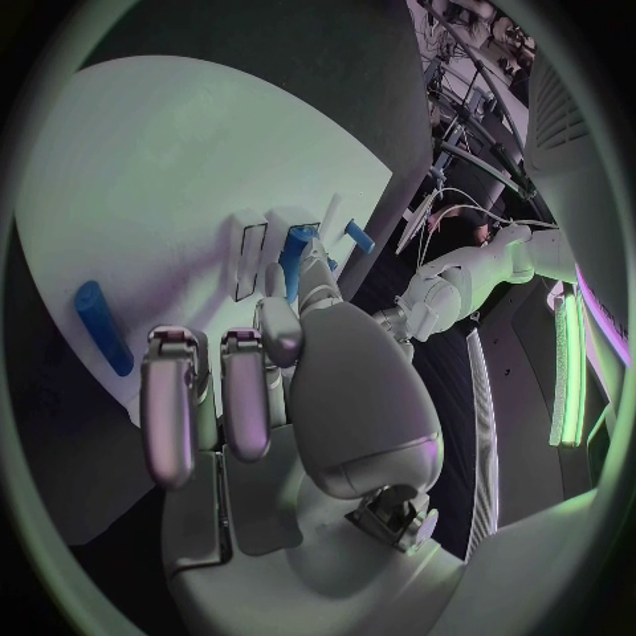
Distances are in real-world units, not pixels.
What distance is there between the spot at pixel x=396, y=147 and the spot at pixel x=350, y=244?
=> 15.0 centimeters
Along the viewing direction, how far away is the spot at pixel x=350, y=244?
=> 29.0 centimeters
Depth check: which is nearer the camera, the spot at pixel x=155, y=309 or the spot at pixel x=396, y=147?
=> the spot at pixel x=155, y=309
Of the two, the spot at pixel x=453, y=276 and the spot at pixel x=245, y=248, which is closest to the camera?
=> the spot at pixel x=245, y=248
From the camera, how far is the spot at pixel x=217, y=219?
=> 8.9 centimeters
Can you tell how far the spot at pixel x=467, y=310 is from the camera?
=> 27.1 centimeters
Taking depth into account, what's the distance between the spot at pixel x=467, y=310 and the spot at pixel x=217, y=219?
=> 40.1 centimeters
